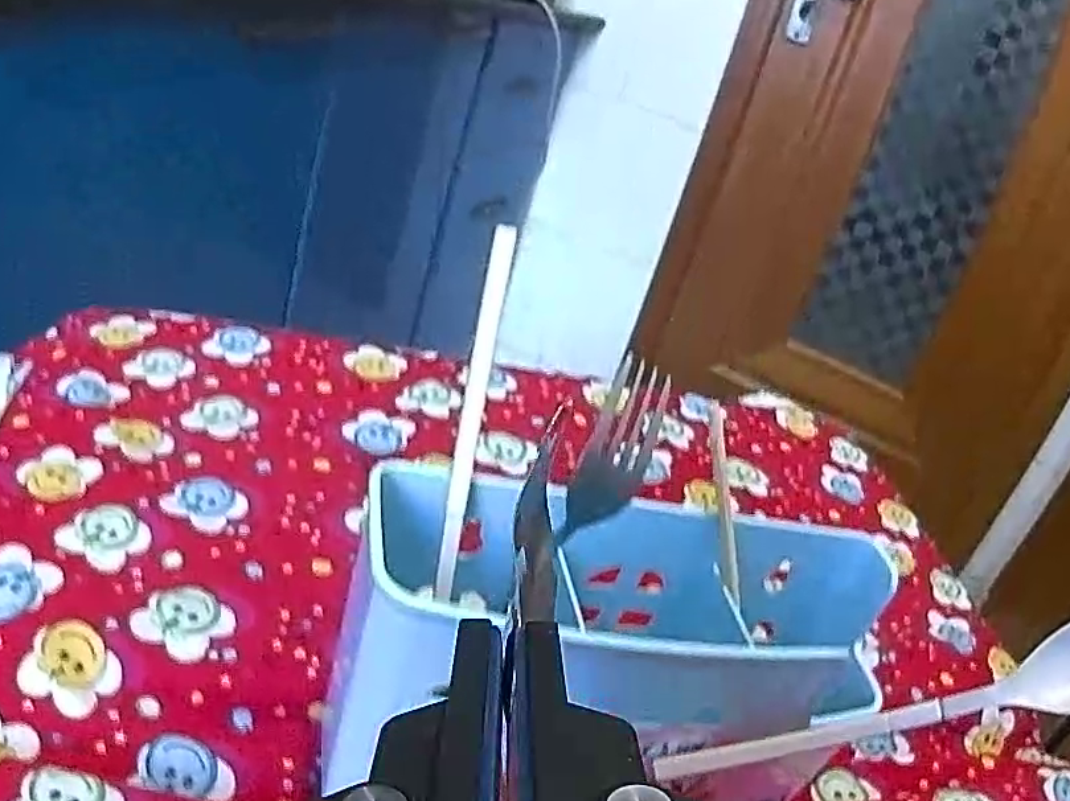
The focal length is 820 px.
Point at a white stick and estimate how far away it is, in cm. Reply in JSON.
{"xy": [470, 419], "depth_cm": 24.1}
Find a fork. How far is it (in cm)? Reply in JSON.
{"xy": [617, 455], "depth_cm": 25.8}
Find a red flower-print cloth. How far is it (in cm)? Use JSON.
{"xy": [103, 658], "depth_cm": 27.2}
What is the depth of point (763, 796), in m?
0.282
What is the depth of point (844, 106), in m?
1.302
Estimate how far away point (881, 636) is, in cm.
40.4
